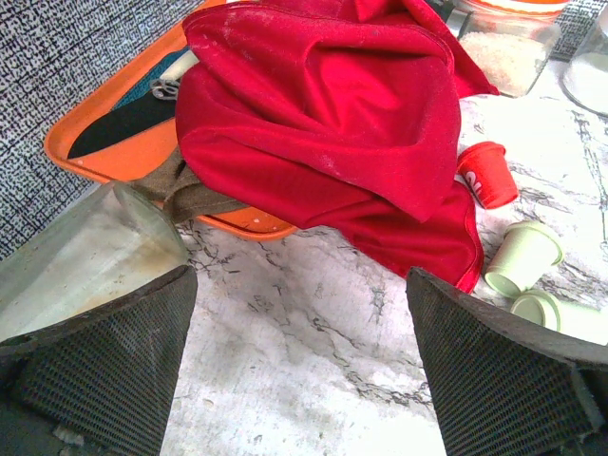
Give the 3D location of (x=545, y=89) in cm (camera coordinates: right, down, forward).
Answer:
(23.8, -13.7, 36.1)

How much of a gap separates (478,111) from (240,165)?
0.789 ft

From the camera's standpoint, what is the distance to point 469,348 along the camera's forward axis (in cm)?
9.3

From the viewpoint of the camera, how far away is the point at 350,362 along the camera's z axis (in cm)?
20.9

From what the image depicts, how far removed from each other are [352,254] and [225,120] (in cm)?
11.7

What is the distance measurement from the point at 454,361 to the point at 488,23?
1.168ft

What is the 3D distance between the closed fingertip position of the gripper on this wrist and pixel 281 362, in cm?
8.1

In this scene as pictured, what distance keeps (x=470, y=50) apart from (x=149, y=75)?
298 millimetres

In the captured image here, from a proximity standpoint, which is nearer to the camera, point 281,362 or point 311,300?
point 281,362

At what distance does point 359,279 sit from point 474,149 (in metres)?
0.129

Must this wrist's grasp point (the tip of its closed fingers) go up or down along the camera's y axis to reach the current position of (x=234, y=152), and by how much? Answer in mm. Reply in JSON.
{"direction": "up", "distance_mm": 64}

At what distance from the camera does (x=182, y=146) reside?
0.710 ft

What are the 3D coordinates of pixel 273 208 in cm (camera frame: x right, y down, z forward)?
(-1.8, -1.2, 22.1)

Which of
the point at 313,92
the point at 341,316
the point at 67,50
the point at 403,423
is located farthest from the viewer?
the point at 67,50

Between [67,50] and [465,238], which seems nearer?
[465,238]

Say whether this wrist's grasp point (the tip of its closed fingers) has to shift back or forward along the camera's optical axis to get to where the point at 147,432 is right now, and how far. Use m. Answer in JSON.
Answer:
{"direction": "back", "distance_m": 0.044}

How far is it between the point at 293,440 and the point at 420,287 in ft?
0.366

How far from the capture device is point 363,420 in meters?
0.193

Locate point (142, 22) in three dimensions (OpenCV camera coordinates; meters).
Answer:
(-0.150, -0.194, 0.344)

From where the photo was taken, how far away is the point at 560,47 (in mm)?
410

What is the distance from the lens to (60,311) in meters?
0.218

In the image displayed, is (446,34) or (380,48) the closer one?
(380,48)

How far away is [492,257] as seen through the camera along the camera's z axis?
0.825 ft

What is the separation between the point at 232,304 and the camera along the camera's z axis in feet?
0.742

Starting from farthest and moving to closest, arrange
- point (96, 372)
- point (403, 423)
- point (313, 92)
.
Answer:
point (313, 92) → point (403, 423) → point (96, 372)

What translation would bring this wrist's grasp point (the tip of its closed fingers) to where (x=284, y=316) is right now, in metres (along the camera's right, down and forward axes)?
(-0.005, 0.034, 0.073)

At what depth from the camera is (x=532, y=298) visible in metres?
0.204
